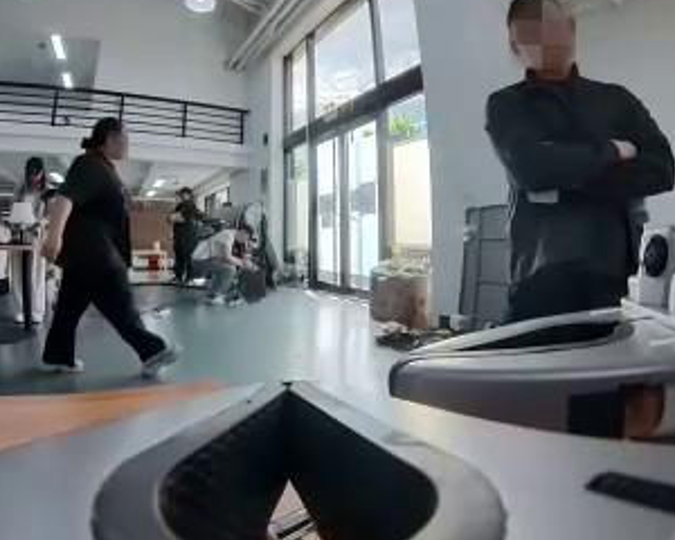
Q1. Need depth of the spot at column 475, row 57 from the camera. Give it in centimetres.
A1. 254.0

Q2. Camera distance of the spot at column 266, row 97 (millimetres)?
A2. 5902

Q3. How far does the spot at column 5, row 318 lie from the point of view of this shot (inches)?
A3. 95.6

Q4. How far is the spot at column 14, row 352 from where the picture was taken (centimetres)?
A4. 187.0

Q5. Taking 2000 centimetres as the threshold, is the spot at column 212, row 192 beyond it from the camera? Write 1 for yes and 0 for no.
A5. 0

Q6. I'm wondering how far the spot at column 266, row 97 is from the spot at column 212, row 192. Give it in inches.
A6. 94.5

